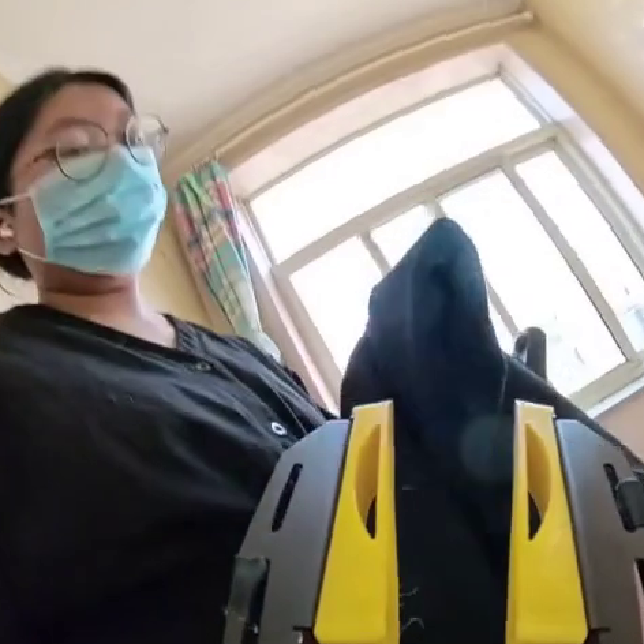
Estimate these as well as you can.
farther from viewpoint the surface at (306, 513) vs the surface at (592, 228)	the surface at (592, 228)
the surface at (620, 154) depth (from camera)	1.4 m
Distance (the surface at (539, 633), the surface at (550, 240))	2.1 m
deeper object, the surface at (545, 300) vs the surface at (539, 633)	the surface at (545, 300)
